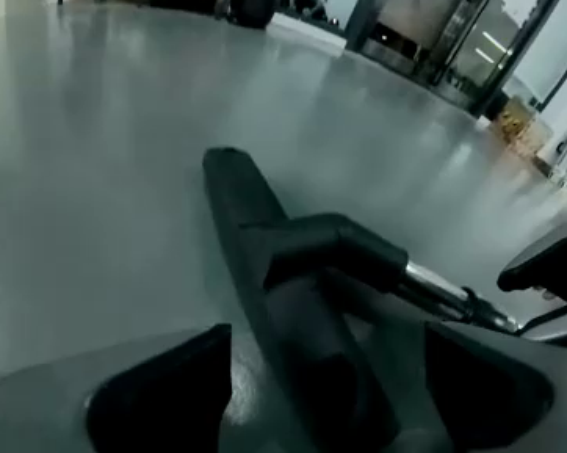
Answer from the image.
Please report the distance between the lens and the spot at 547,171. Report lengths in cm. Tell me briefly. The depth of the spot at 547,171 is 196.6 centimetres.
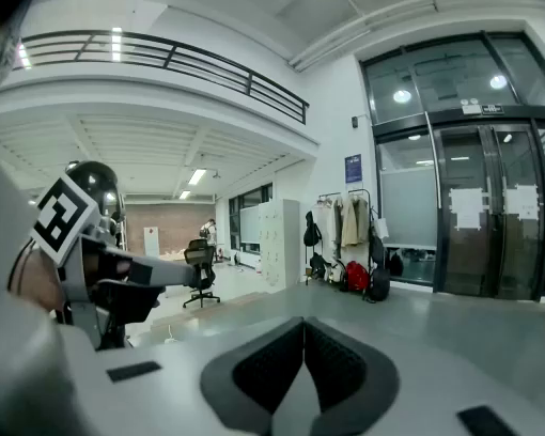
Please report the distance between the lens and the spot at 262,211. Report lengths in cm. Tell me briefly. The depth of the spot at 262,211 is 372.7 centimetres.
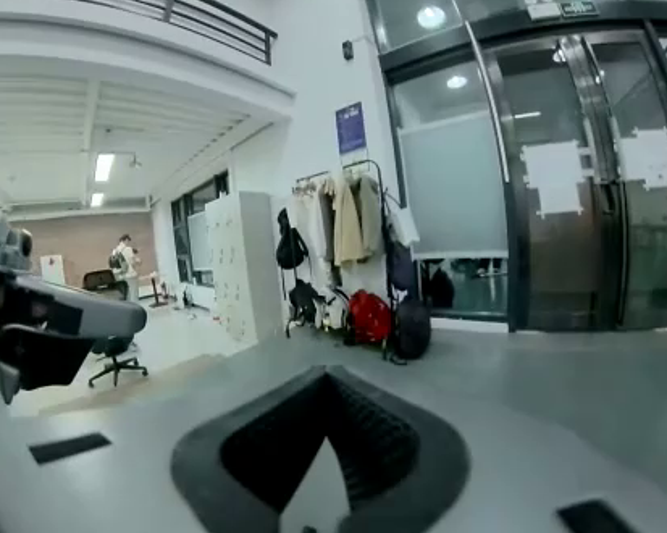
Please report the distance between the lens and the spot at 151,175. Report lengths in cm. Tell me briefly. The depth of the spot at 151,175 is 416.4 centimetres.
